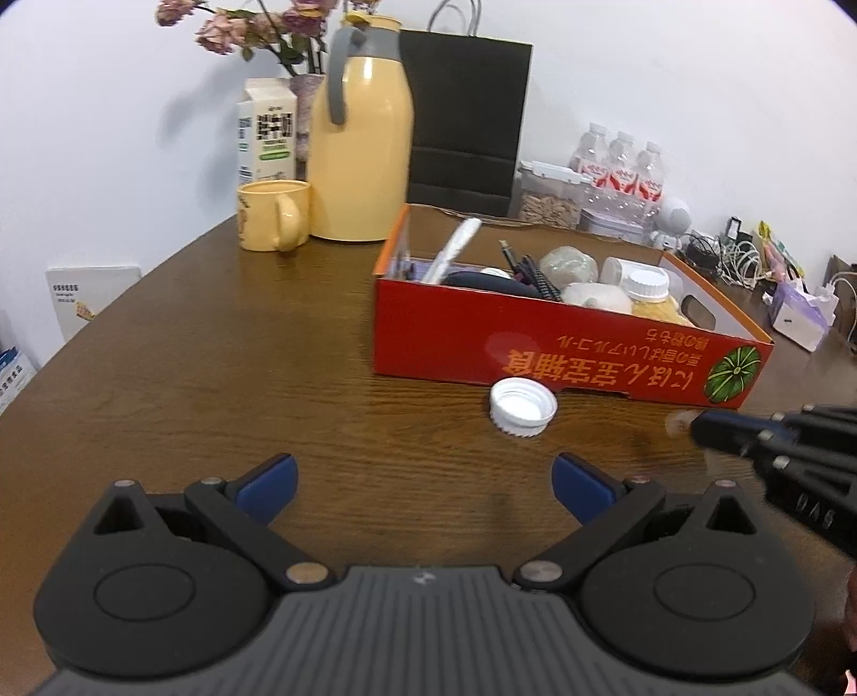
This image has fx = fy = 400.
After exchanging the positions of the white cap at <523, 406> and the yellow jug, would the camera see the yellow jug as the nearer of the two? yes
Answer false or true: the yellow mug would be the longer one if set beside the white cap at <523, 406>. true
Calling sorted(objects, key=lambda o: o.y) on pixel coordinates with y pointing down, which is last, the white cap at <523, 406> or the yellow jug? the white cap
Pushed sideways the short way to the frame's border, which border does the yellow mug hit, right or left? left
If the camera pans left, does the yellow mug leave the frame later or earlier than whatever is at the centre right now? later
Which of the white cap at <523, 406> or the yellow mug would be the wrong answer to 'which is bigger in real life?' the white cap
